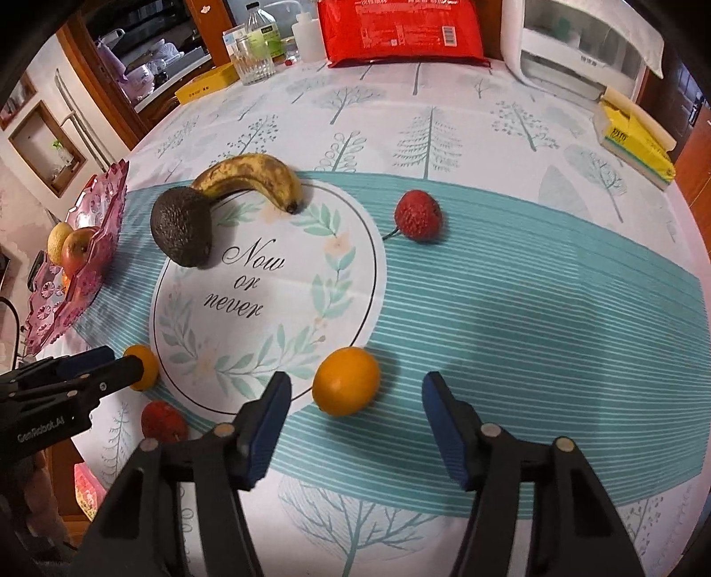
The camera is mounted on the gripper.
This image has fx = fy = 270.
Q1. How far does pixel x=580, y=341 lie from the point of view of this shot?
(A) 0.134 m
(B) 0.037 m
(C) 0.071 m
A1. (A) 0.134 m

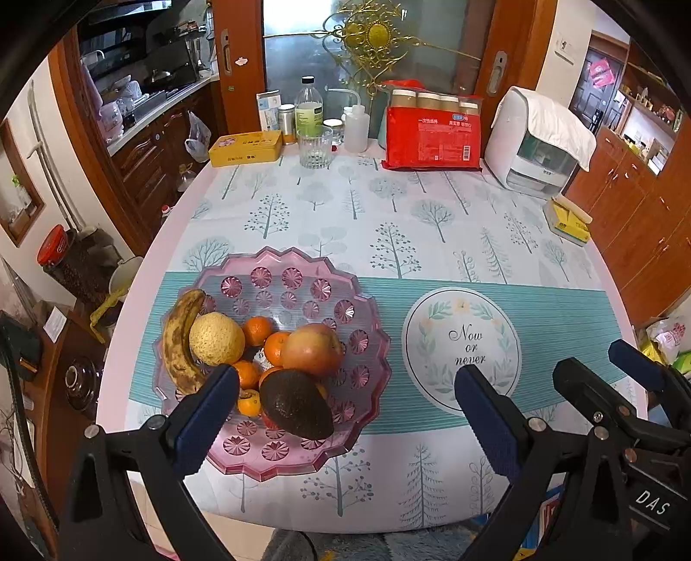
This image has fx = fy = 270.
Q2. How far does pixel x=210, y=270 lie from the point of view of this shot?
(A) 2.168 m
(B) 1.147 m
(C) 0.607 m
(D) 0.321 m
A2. (D) 0.321 m

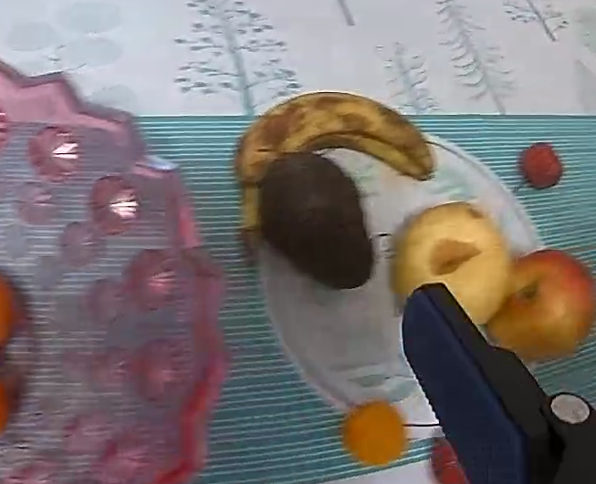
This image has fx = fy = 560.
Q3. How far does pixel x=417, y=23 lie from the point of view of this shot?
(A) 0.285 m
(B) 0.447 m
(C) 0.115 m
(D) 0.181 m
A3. (B) 0.447 m

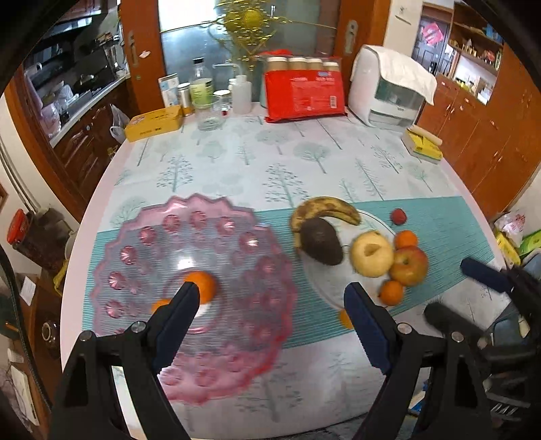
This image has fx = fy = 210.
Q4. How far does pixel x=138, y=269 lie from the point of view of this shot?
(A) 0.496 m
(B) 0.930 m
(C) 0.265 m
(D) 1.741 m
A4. (C) 0.265 m

